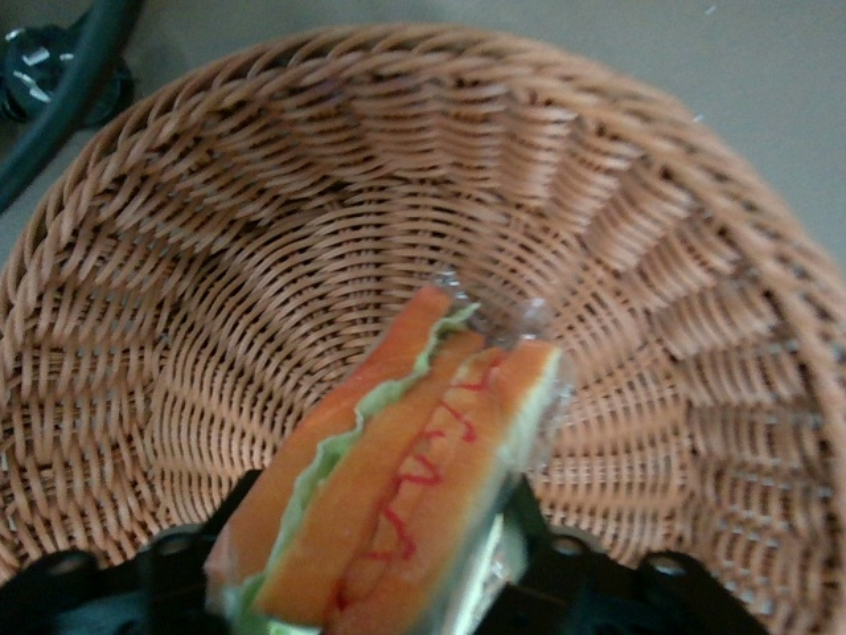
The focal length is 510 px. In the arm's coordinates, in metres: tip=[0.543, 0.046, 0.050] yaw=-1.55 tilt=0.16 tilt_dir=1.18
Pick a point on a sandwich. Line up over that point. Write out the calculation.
Sandwich: pixel (397, 496)
Spot straight below the gripper: (408, 450)
Gap right in the picture ≈ 0.014 m (measured parallel to the ground, though from here the point appears left of the landing spot)
Gap up in the picture ≈ 0.022 m (measured parallel to the ground, though from here the point appears below the landing spot)
Picture right, in the arm's axes = (cos(yaw), sin(yaw)) = (cos(-1.55), sin(-1.55)) = (0.021, -1.000)
Picture up, in the arm's axes = (-sin(yaw), cos(yaw)) = (1.000, 0.021)
Move = gap right × picture right + gap up × picture up = 0.014 × (0.021, -1.000) + 0.022 × (1.000, 0.021) = (0.022, -0.014) m
New position = tip + move = (0.543, 0.046) + (0.022, -0.014) = (0.565, 0.032) m
Distance to move = √(0.022² + (-0.014)²) = 0.026 m
Lined up already (within 0.02 m)? 0.026 ≥ 0.02, so no
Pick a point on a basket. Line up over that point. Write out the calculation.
Basket: pixel (200, 263)
Spot straight below the gripper: (408, 450)
Gap right in the picture ≈ -0.080 m
Gap up in the picture ≈ 0.073 m
Picture right, in the arm's axes = (cos(yaw), sin(yaw)) = (cos(-1.55), sin(-1.55)) = (0.021, -1.000)
Picture up, in the arm's axes = (-sin(yaw), cos(yaw)) = (1.000, 0.021)
Move = gap right × picture right + gap up × picture up = -0.080 × (0.021, -1.000) + 0.073 × (1.000, 0.021) = (0.071, 0.082) m
New position = tip + move = (0.543, 0.046) + (0.071, 0.082) = (0.614, 0.128) m
Distance to move = √(0.071² + 0.082²) = 0.108 m
Lined up already (within 0.02 m)? 0.108 ≥ 0.02, so no
